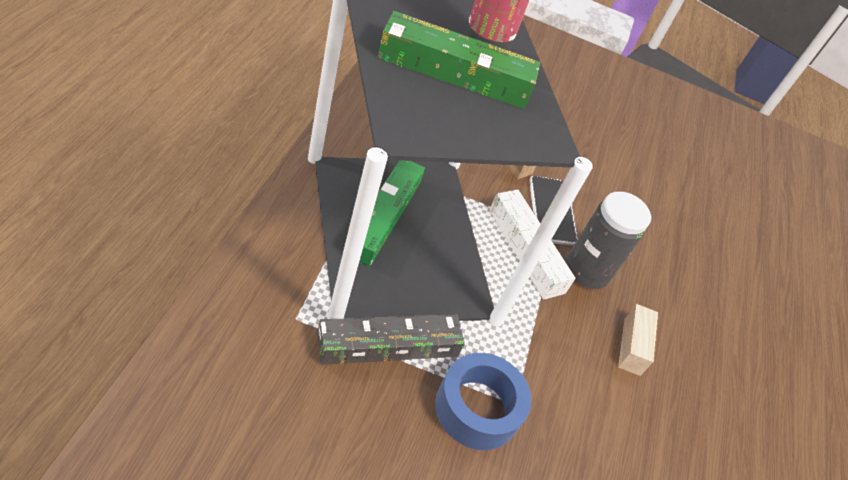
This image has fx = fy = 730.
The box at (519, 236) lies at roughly 114 cm from the camera.
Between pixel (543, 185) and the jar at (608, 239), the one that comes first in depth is the jar at (608, 239).
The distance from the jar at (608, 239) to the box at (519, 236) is 14 cm.
